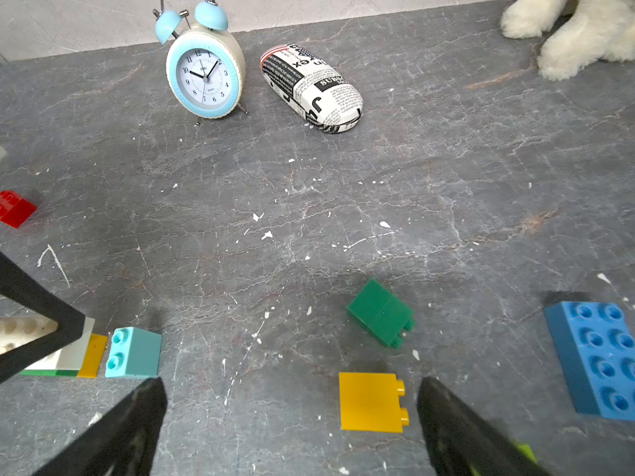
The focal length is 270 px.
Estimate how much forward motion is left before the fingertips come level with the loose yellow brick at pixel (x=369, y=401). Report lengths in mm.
51 mm
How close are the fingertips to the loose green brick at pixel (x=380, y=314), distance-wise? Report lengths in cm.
12.3 cm
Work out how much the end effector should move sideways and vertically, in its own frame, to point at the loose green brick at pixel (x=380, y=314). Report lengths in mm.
Right: 63 mm, down: 50 mm
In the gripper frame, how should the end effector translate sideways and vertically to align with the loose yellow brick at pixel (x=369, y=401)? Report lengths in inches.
Right: 1.9 in, down: 3.2 in
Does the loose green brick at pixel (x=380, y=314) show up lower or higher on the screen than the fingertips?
Higher
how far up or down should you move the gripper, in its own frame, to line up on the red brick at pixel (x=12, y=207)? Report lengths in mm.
Down: 20 mm
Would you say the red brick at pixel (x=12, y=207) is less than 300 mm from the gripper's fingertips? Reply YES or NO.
NO
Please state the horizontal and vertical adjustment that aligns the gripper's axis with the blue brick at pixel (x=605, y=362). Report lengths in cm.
Right: 18.6 cm, down: 4.7 cm
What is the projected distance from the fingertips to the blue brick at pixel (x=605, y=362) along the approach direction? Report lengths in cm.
5.2 cm
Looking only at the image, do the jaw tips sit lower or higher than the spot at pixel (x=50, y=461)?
Higher
